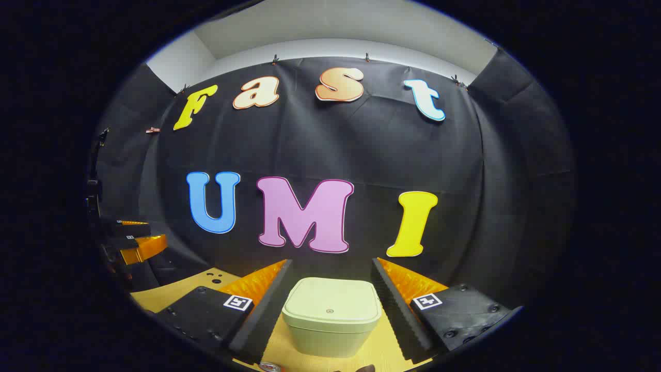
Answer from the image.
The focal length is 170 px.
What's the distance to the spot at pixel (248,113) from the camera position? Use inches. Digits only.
22
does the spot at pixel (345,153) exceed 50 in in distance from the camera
no
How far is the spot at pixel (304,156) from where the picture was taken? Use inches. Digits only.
21
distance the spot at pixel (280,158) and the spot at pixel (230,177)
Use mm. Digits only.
222
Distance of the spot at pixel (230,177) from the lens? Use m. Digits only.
0.55
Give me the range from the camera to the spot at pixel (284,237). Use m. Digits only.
0.56
